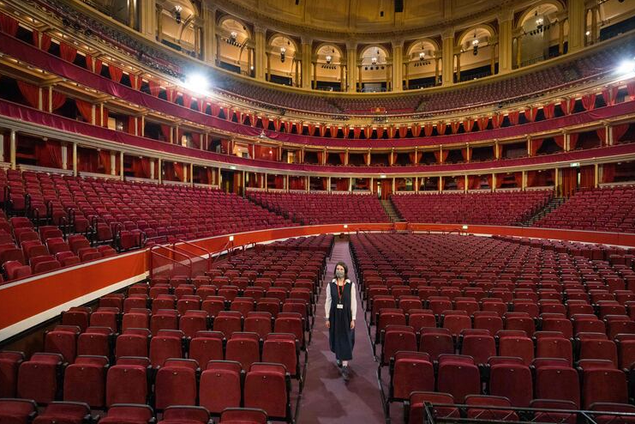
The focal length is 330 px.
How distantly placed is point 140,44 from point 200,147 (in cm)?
708

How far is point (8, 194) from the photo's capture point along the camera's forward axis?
29.1ft

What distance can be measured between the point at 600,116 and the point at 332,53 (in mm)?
23783

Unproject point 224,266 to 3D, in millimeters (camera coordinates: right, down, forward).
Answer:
(-2451, 1446, 8694)

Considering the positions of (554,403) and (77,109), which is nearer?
(554,403)

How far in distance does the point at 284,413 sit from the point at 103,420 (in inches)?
61.3

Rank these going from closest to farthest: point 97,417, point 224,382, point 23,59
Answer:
point 97,417
point 224,382
point 23,59

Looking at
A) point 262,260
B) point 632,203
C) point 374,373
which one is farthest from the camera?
point 632,203

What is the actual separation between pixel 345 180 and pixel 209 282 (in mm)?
24687

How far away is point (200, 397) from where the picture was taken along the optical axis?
322 centimetres

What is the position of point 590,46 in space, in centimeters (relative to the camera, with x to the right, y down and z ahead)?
(1966, -1185, 2318)

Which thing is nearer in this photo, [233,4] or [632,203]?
[632,203]

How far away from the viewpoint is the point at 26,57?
11974 mm

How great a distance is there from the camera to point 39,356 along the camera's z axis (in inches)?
138

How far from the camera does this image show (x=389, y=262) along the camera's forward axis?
30.8 feet

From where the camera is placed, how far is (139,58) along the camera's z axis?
17.8 metres

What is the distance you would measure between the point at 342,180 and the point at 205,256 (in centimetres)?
2085

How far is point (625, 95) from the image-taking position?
20722mm

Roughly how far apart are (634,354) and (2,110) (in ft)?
55.3

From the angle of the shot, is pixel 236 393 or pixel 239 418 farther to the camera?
pixel 236 393

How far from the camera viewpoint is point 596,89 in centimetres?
2076

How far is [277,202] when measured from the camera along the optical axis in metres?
22.8

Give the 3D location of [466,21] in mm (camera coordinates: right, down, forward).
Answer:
(13547, -17223, 29484)
